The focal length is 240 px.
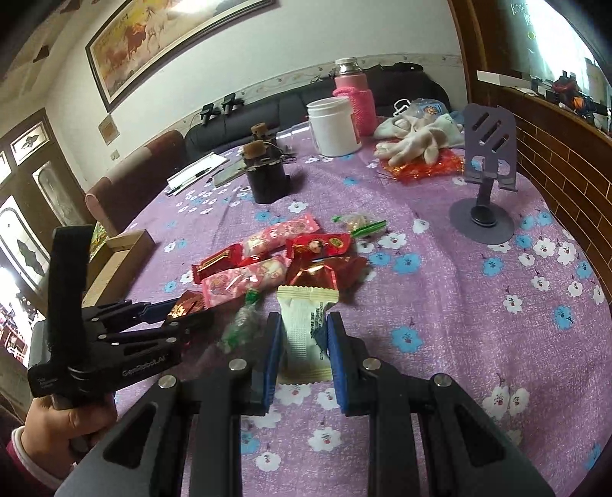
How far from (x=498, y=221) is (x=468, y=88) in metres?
1.45

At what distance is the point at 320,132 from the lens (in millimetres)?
385

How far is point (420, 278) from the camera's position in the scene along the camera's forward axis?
0.600 ft

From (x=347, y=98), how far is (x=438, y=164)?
0.21m

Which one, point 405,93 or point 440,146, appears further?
point 405,93

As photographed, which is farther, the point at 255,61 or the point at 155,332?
the point at 255,61

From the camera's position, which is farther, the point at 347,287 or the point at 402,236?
the point at 402,236

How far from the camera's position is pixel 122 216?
1.16 meters

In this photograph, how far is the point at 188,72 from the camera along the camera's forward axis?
123.7cm

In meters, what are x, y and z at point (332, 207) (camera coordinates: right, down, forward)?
(0.035, -0.063, 0.292)

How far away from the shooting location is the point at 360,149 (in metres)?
0.41

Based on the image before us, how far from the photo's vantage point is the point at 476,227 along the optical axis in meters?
0.20

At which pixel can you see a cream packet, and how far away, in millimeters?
(308, 329), 113 millimeters

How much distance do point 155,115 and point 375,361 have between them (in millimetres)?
2369

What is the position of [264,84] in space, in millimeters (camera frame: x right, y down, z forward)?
(-283, -1225, 1325)

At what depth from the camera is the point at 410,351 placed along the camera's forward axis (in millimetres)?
143

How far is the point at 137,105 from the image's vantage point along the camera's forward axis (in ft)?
4.62

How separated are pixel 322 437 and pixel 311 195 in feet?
0.94
